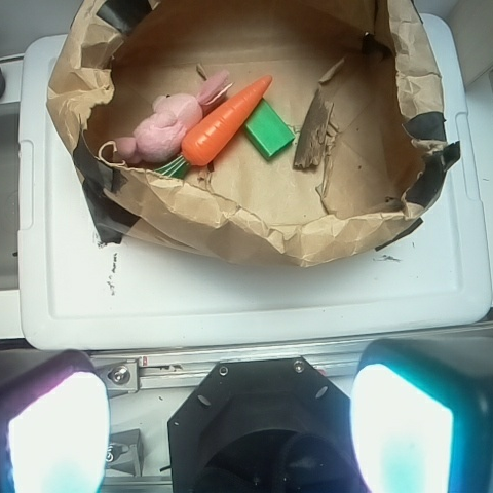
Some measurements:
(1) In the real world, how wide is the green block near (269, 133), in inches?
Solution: Approximately 1.6 inches.
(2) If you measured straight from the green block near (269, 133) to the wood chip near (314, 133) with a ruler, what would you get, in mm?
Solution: roughly 38 millimeters
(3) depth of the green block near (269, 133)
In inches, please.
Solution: That's 11.3 inches.
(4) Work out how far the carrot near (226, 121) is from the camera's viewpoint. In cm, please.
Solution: Approximately 27.5 centimeters.
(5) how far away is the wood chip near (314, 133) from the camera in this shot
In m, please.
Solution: I'd say 0.283 meters.
